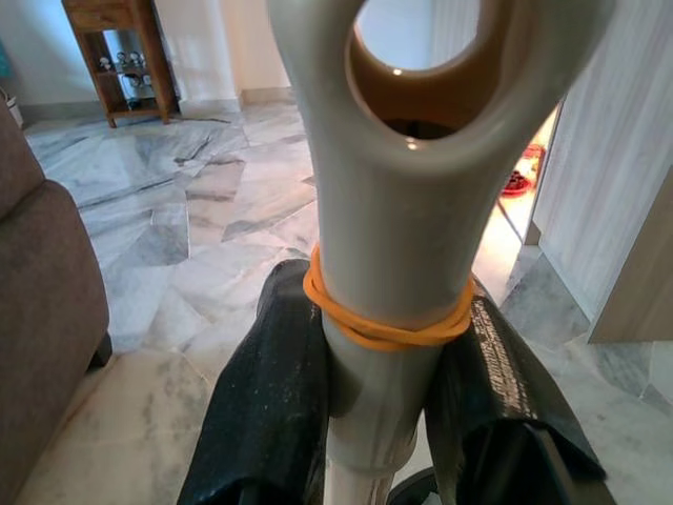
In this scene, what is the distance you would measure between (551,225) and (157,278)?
112.9cm

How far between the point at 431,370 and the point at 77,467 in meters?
1.017

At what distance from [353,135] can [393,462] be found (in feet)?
0.262

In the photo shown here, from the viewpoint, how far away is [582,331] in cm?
101.4

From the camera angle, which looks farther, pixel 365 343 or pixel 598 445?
pixel 598 445

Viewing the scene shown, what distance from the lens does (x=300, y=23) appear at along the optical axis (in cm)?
6.0

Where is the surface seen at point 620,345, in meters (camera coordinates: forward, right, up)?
(0.976, 0.645, -0.214)

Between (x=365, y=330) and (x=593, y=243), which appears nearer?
(x=365, y=330)

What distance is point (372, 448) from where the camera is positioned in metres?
0.087

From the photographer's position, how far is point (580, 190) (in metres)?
0.986

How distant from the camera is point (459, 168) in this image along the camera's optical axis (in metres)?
0.065

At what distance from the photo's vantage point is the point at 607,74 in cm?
86.5

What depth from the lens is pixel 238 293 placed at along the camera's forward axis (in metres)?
1.205

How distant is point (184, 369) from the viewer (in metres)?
1.003

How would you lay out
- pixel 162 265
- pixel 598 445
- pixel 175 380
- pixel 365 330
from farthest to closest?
pixel 162 265 > pixel 175 380 > pixel 598 445 > pixel 365 330

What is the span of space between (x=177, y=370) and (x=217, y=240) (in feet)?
1.723

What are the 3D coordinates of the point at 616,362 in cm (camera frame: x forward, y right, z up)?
(94.3, 61.4, -24.4)

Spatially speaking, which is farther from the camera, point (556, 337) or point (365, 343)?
point (556, 337)

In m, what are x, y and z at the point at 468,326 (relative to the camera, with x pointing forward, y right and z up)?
(0.069, 0.021, -0.012)

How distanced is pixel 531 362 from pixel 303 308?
0.130 feet

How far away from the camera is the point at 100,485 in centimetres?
81.4

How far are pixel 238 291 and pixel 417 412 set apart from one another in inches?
45.95

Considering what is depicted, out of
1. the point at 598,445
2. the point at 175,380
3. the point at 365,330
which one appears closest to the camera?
the point at 365,330
